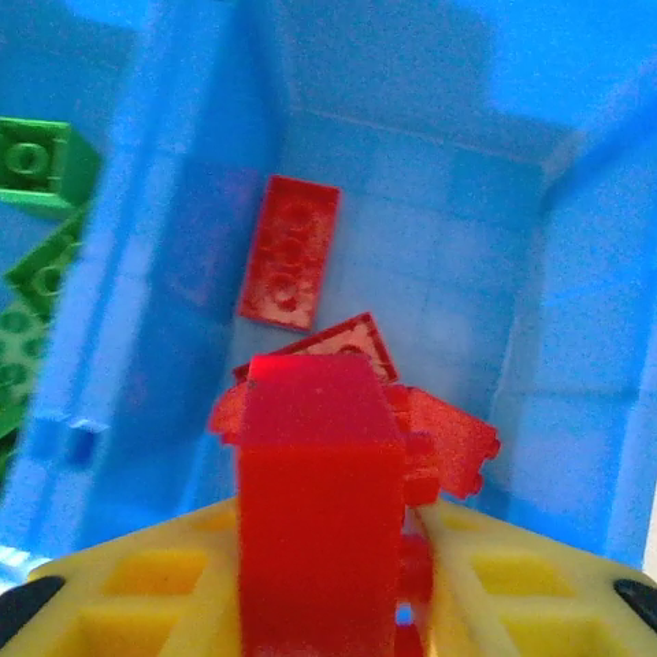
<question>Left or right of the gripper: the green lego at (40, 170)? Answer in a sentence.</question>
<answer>Relative to my fingers, the green lego at (40, 170) is on my left.</answer>
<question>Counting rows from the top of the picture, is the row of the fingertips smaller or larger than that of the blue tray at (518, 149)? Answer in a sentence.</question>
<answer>The row number is larger for the fingertips.</answer>
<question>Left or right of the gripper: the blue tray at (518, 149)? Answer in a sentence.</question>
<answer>Relative to my fingers, the blue tray at (518, 149) is on my right.</answer>
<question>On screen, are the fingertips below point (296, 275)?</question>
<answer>Yes.</answer>
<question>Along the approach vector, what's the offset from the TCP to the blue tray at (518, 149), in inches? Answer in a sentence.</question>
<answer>Only counting the approach direction, the blue tray at (518, 149) is forward of the fingertip plane by 7.4 inches.</answer>
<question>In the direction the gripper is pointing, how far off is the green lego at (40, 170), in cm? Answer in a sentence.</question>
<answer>The forward distance from the fingertips along the gripper's axis to the green lego at (40, 170) is 15.5 centimeters.</answer>
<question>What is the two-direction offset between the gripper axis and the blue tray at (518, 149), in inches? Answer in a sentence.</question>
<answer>The sideways and vertical offset from the gripper's axis to the blue tray at (518, 149) is 3.2 inches to the right and 1.4 inches up.</answer>
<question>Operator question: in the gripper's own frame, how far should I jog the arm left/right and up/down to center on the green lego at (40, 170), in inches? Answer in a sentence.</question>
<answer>In the gripper's own frame, pointing the fingers straight at the green lego at (40, 170) calls for a shift of 4.8 inches to the left and 1.2 inches up.</answer>
